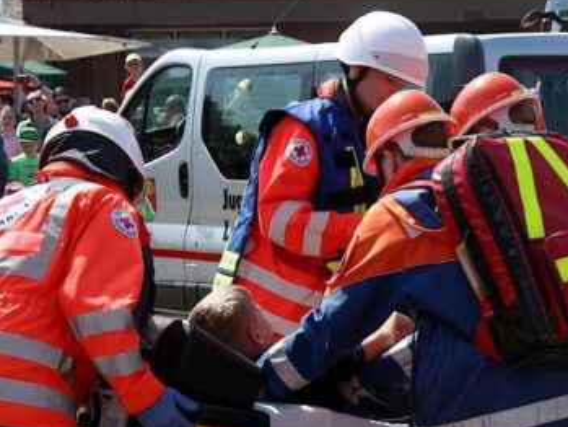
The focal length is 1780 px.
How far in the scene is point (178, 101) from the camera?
41.1 feet

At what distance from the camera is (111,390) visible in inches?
195

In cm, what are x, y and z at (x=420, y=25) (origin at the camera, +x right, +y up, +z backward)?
(335, 460, -4352)

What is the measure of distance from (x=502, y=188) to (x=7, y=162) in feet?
45.7

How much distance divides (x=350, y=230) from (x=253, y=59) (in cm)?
607

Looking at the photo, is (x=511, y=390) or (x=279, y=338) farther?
(x=279, y=338)

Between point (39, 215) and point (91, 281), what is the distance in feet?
0.86

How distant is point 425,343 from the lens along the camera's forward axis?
473cm

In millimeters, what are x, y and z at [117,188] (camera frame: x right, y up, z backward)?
(-472, 71, -5084)

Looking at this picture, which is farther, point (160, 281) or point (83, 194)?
point (160, 281)

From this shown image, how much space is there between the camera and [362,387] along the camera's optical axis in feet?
17.5

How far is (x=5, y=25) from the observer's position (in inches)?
1157

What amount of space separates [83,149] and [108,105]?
14.5 m

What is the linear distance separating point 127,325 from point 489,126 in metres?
1.26

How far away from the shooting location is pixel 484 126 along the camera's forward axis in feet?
17.1

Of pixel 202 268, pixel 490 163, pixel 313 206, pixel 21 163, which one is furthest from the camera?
pixel 21 163

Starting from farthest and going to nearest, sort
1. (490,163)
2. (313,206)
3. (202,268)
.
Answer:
(202,268), (313,206), (490,163)

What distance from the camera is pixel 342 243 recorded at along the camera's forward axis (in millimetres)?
5996

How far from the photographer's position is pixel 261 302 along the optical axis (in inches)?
245

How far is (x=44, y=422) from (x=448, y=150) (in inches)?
55.1

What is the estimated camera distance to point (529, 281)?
454 centimetres

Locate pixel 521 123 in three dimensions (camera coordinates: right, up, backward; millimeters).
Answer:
(704, 268, -5248)

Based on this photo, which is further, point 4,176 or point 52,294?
point 4,176
